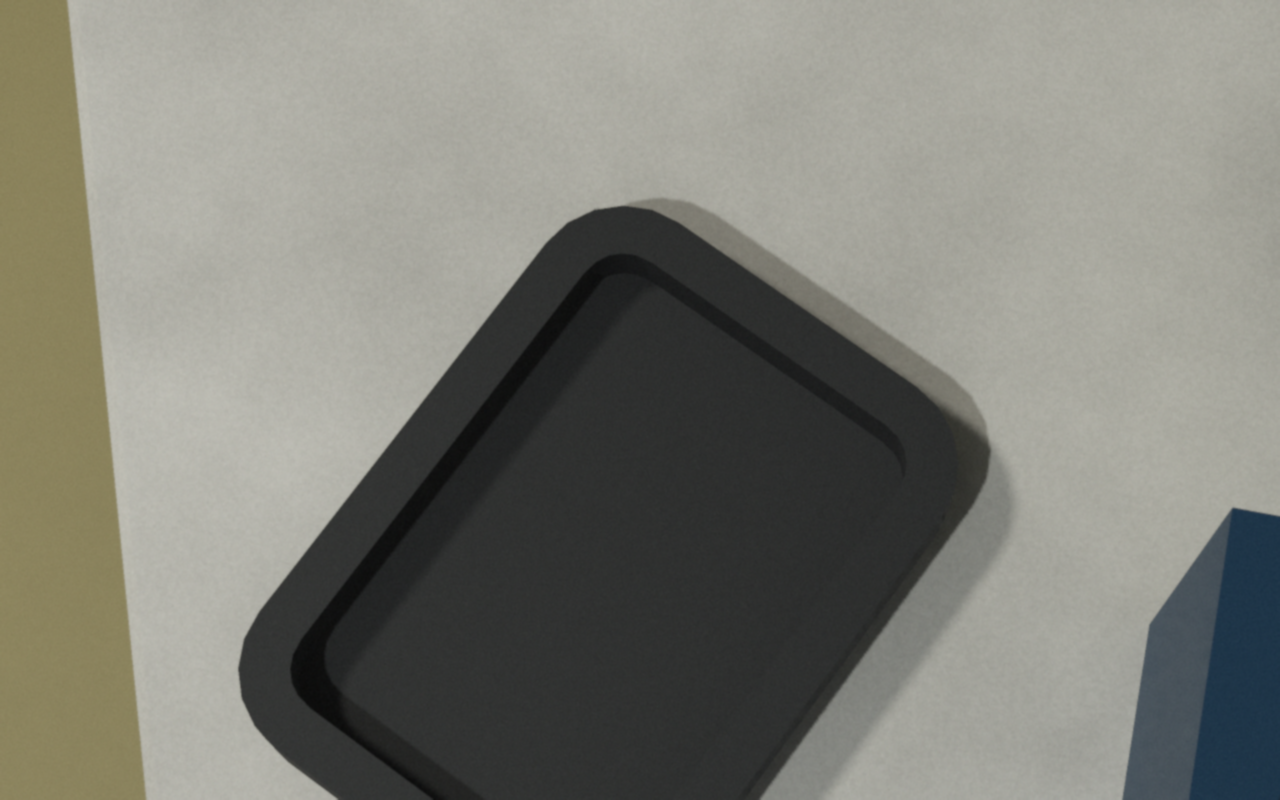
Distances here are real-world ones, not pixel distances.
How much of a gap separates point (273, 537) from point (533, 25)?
0.09 meters

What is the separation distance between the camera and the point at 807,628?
44.6 centimetres

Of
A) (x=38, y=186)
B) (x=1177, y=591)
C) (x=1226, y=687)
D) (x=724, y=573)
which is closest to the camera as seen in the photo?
(x=1226, y=687)

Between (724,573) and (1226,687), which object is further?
(724,573)

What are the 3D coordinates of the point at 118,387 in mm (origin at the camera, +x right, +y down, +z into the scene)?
(-79, -2, 471)

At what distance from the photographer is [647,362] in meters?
0.47

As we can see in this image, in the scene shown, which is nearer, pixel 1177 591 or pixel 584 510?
pixel 1177 591

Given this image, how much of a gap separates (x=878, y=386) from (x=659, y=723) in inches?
2.32

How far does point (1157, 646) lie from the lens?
0.44m

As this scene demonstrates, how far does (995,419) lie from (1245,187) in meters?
0.05

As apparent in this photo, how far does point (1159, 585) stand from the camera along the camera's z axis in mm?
460

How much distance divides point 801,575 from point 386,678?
0.207 feet

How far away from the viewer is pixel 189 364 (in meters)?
0.47

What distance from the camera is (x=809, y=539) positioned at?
0.46m

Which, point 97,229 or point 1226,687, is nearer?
point 1226,687

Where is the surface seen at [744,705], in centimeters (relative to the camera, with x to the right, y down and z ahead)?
(1.5, 4.4, 44.3)

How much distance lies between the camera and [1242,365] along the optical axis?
1.536ft

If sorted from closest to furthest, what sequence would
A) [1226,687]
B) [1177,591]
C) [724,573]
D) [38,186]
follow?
[1226,687] → [1177,591] → [724,573] → [38,186]

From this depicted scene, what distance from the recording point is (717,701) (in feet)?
1.49

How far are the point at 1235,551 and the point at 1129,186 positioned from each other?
10.5cm

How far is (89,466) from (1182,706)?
29.67 inches

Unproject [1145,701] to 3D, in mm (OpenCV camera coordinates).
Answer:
(72, 43, 444)

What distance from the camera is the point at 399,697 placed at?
1.491 feet
